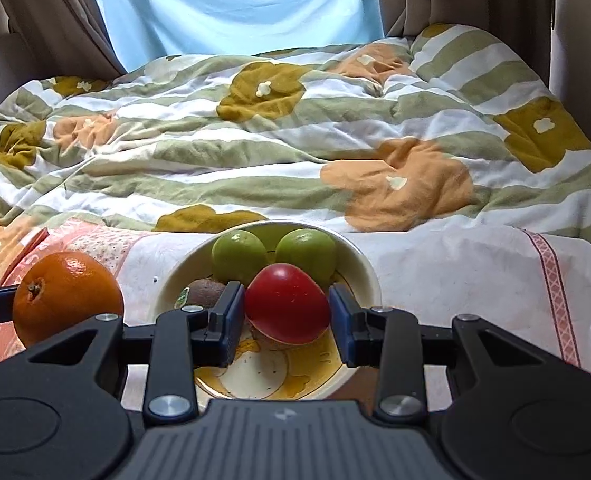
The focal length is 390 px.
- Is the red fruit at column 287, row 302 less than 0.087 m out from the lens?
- No
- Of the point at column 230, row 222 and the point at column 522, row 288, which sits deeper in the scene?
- The point at column 230, row 222
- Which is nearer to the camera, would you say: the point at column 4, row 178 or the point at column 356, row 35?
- The point at column 4, row 178
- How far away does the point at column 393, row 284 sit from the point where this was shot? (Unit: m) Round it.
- 0.35 m
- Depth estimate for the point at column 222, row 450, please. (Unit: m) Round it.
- 0.05 m
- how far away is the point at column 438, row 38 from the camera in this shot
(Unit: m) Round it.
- 0.97 m
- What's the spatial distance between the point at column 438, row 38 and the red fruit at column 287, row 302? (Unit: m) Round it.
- 1.11 m
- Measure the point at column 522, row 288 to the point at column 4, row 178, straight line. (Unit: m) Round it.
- 1.24 m
